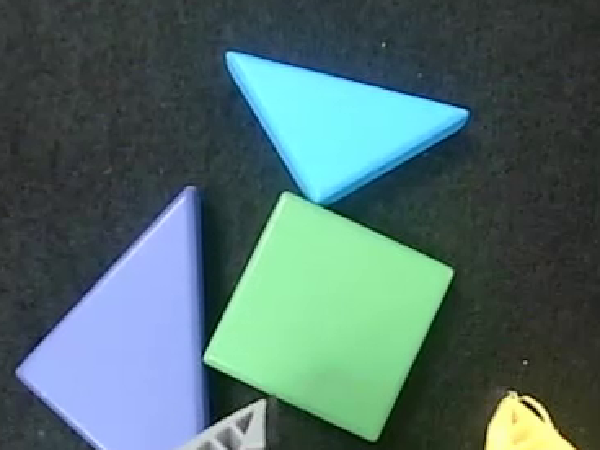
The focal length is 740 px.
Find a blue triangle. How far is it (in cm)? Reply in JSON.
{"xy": [336, 123], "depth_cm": 13.6}
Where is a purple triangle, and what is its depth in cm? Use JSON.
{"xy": [132, 346], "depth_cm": 13.2}
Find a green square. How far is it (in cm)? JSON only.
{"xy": [328, 315], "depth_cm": 13.2}
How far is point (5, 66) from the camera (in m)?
0.15
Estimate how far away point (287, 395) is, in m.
0.13
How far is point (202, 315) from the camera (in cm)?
13.5
